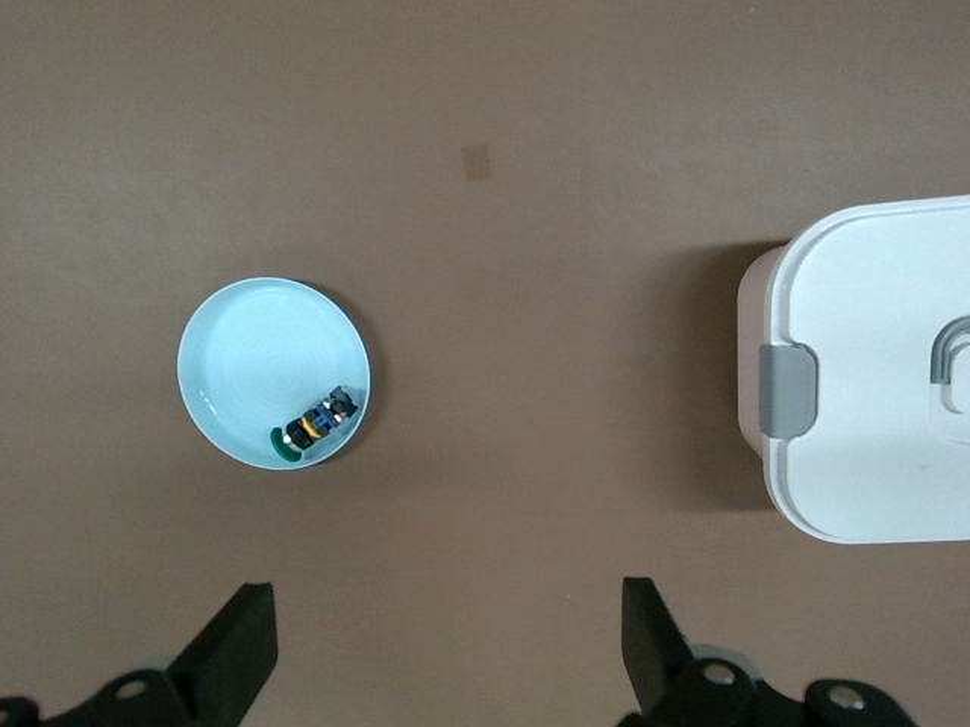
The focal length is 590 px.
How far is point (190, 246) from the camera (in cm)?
55.2
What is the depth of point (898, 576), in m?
0.576
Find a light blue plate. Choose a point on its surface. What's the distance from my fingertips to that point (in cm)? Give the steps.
Where the fingertips would meet: pixel (452, 592), depth ~ 16.4 cm
Light blue plate: pixel (267, 347), depth ~ 56.3 cm
Ahead = object depth - fingertip depth = 56.3 - 16.4 = 39.9 cm
Right of the fingertips ~ -20.3 cm
Down from the fingertips ~ -8.4 cm
Distance = sqrt(ahead**2 + right**2 + down**2) = sqrt(39.9**2 + (-20.3)**2 + (-8.4)**2) = 45.5 cm
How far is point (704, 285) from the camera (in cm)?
53.7
